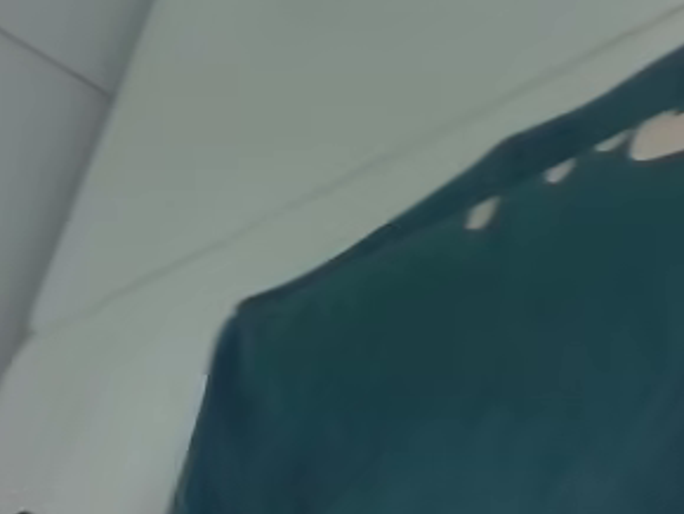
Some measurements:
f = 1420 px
The range from the camera to the cloth seen at column 630, row 446 is 41.5 centimetres.
From the viewpoint of this photo, the spot at column 123, row 387 is 76.9 centimetres away.
Relative to the camera, the spot at column 79, row 354 sits at a depth of 85.7 centimetres.
The spot at column 454, row 8 lies at roughly 65.5 centimetres from the camera.
The camera sees the spot at column 649, row 130 at a depth of 48.0 centimetres.
Measured from the camera, the farther of the spot at column 439, row 288 and the spot at column 244, row 69 is the spot at column 244, row 69.
The distance separating the spot at column 454, row 8 and the cloth seen at column 630, row 446 is roughly 29.5 centimetres.
